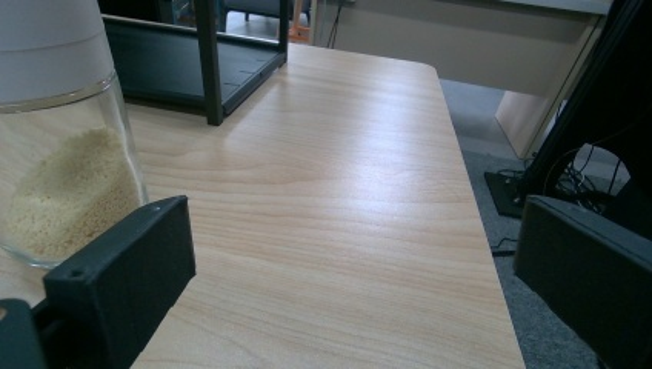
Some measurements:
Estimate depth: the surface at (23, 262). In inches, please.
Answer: Roughly 5.6 in from the viewpoint.
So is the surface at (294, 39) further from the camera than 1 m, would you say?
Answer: yes
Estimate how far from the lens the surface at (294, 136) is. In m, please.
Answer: 0.274 m from the camera.
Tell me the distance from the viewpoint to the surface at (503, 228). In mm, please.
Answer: 1257 mm from the camera.
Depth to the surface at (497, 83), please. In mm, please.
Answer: Somewhere near 1585 mm.
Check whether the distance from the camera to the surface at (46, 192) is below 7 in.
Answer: yes
